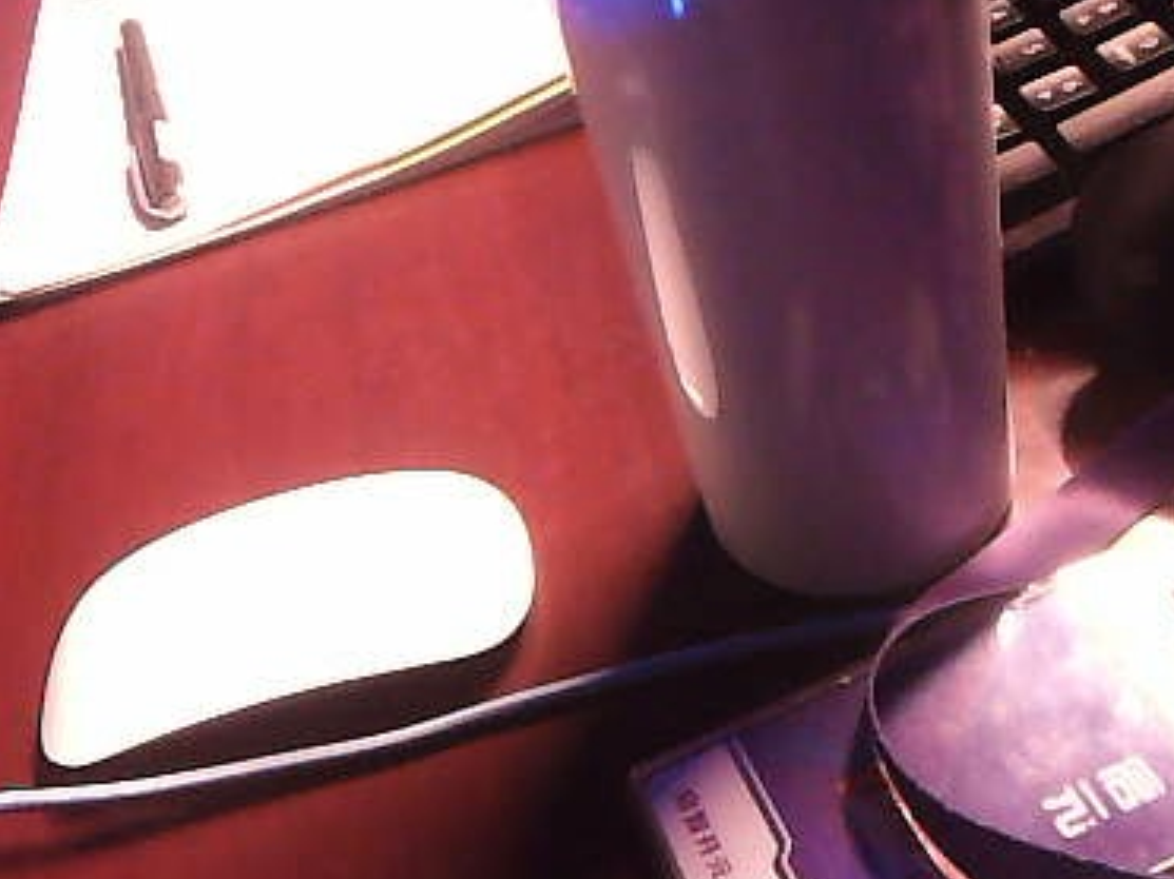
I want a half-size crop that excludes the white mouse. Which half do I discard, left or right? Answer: left
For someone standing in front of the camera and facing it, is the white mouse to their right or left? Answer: right
